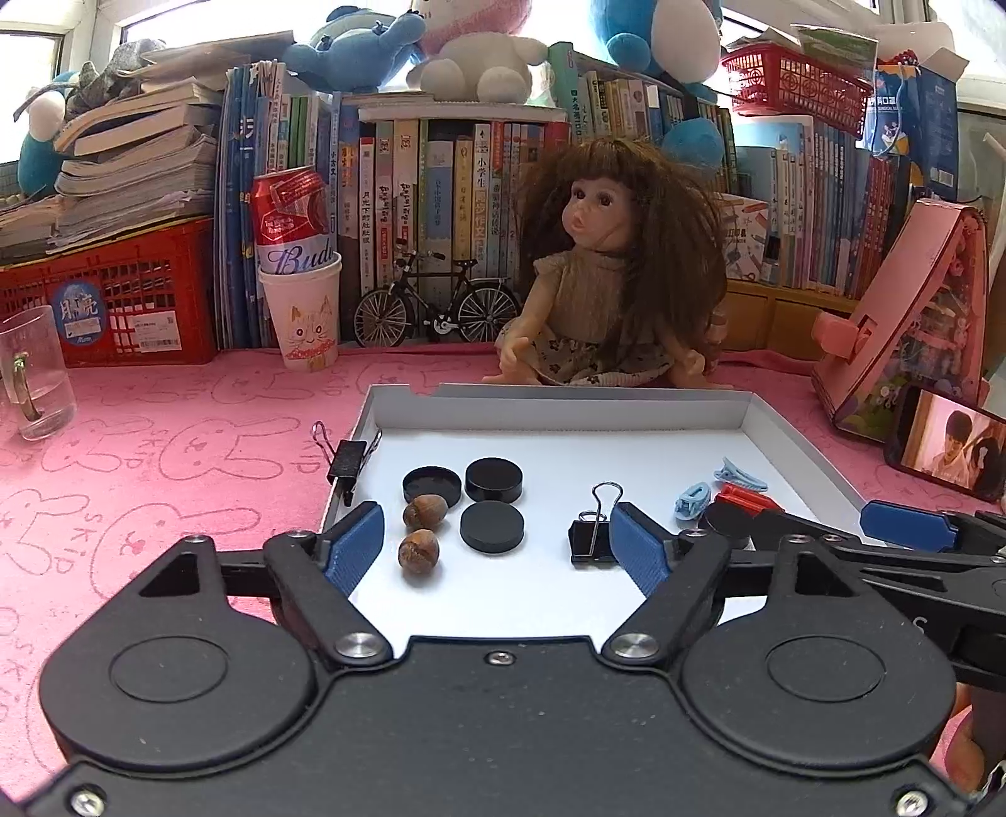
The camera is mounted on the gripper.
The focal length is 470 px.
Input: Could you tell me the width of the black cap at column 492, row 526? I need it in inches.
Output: Around 1.3 inches across.
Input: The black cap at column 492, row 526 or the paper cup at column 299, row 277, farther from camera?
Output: That's the paper cup.
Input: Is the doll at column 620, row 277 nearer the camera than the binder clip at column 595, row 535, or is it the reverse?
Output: It looks like the binder clip is nearer.
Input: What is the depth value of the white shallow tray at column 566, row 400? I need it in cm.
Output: It's 33.5 centimetres away.
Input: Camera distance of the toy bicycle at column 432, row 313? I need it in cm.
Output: Roughly 47.4 centimetres.
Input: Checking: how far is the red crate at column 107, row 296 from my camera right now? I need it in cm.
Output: Around 37.2 centimetres.
